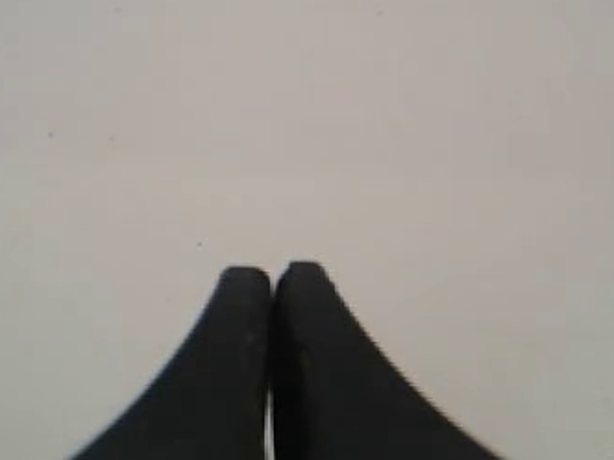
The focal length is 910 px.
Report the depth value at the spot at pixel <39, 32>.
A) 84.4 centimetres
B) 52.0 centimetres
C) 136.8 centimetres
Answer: B) 52.0 centimetres
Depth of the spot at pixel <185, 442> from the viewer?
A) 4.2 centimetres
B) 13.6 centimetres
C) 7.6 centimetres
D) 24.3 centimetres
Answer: C) 7.6 centimetres
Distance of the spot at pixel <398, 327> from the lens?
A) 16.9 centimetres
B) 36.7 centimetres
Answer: B) 36.7 centimetres
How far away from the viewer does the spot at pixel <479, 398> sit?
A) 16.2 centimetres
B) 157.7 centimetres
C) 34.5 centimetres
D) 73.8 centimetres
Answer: C) 34.5 centimetres
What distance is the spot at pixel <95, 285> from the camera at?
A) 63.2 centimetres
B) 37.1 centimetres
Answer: B) 37.1 centimetres
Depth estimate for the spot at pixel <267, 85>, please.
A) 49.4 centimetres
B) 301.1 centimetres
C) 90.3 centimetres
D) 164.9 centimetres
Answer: A) 49.4 centimetres
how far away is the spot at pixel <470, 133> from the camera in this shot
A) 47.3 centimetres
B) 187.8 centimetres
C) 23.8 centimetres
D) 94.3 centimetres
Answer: A) 47.3 centimetres
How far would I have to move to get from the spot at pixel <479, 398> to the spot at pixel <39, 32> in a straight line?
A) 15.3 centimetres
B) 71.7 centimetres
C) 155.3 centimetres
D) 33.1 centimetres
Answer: D) 33.1 centimetres
